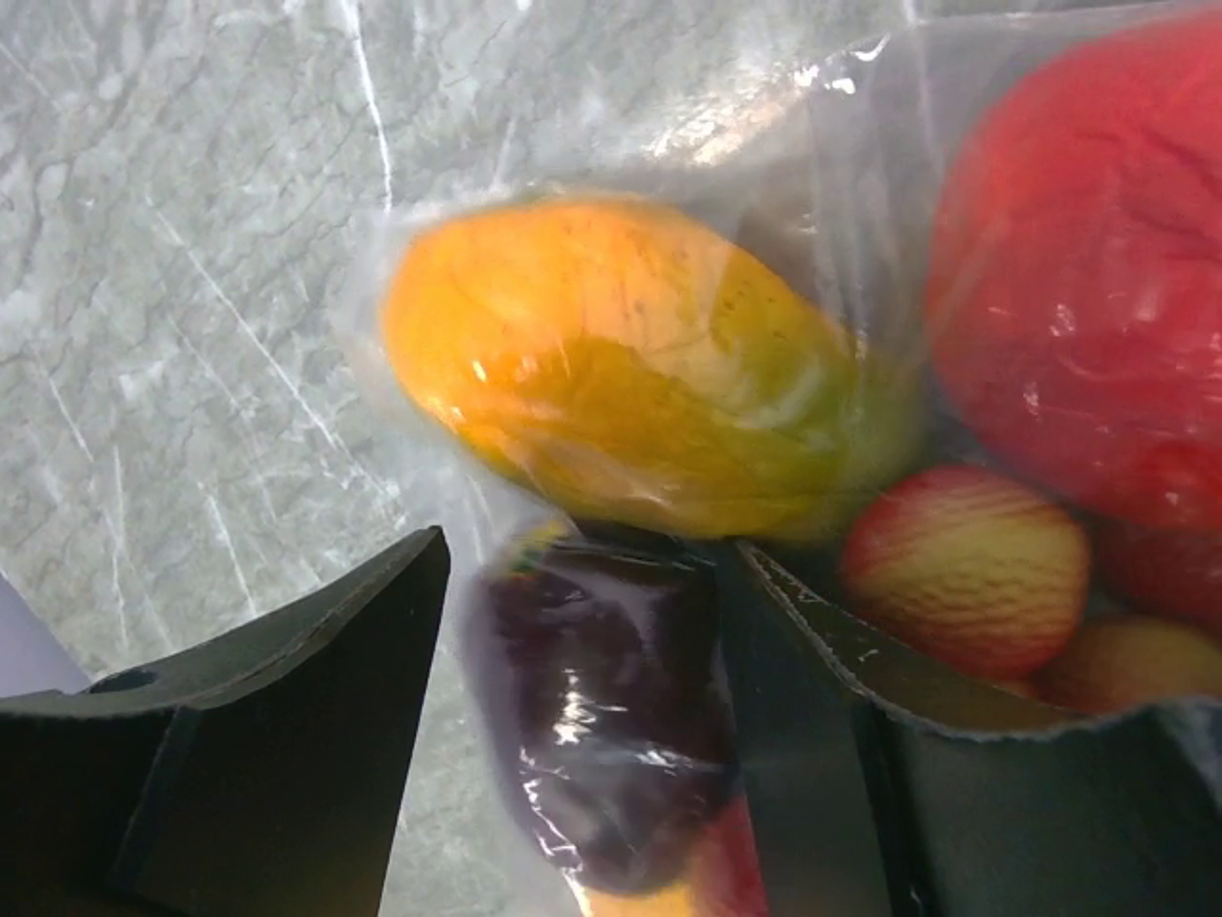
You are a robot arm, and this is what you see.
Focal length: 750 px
With left and right reversed by mistake, which of the orange fruit at 604,348 or the orange-yellow fruit at 961,562 would be picked as 'the one on the right'?
the orange fruit
Suppose the frame gets spun around a half turn. Would the orange fruit at 604,348 then be to the right or left of the orange-yellow fruit at 961,562?
right
